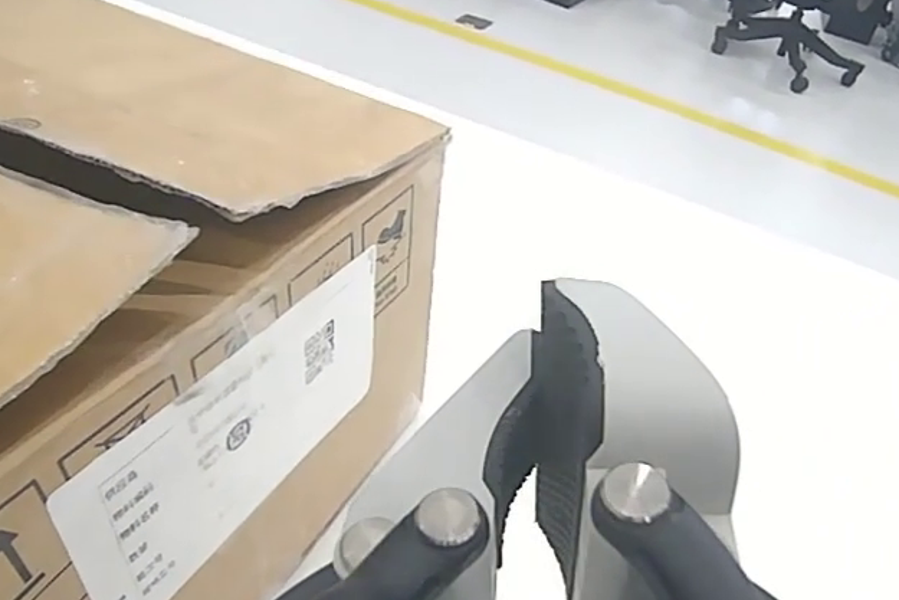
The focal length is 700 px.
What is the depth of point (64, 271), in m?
0.153
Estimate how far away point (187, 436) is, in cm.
18.5
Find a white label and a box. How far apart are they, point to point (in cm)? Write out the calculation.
White label: at (144, 517), depth ≈ 18.0 cm
Box: at (40, 331), depth ≈ 14.0 cm
Gap in the image plane ≈ 4.8 cm
Depth gap = 18.0 − 14.0 = 4.0 cm
Distance = √(gap in the image plane² + depth gap²) = √(4.8² + 4.0²) = 6.2 cm
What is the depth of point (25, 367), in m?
0.133
